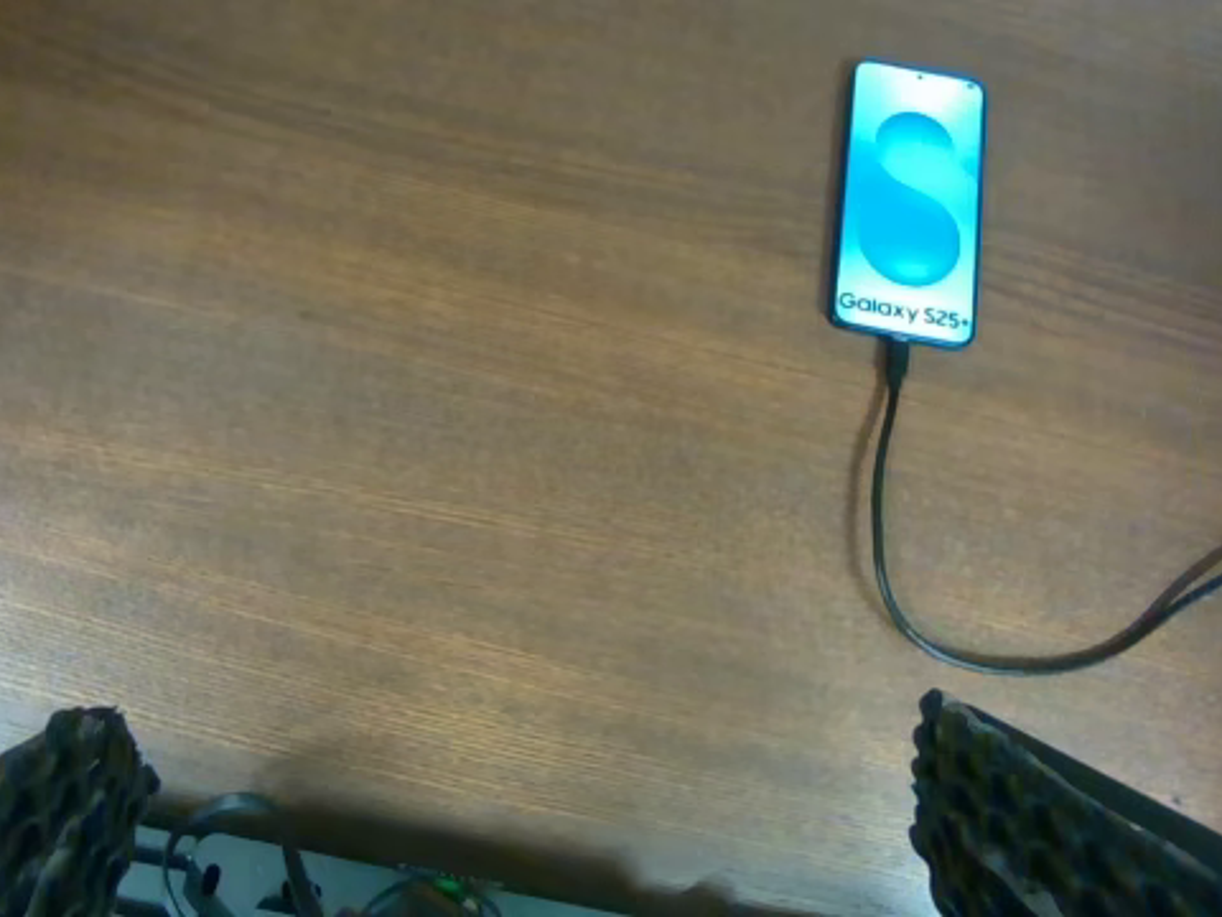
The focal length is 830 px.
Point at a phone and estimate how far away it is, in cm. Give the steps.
Location: (917, 126)
Endpoints: (842, 197), (982, 211)
Size in the image = √((982 − 842)² + (211 − 197)²) = 141 px
Real size ≈ 7.5 cm
Depth = focal length × real size / size in the image = 830 × 7.5 / 141 = 44.1 cm
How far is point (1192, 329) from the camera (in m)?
0.438
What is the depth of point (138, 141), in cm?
40.6
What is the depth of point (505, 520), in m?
0.383
